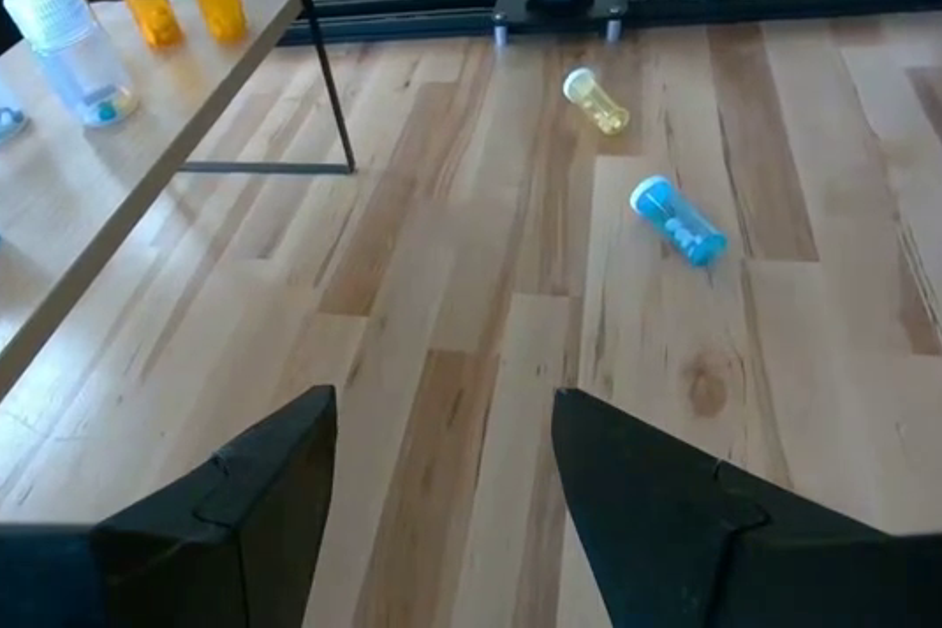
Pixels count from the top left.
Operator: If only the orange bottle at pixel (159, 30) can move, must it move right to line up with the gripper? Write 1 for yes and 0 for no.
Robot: 1
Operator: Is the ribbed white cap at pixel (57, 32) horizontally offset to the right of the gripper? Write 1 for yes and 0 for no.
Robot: 0
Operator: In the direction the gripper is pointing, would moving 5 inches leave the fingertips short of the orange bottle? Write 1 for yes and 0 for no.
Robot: 1
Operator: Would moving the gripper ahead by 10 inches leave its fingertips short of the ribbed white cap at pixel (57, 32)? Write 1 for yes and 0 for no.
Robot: 0
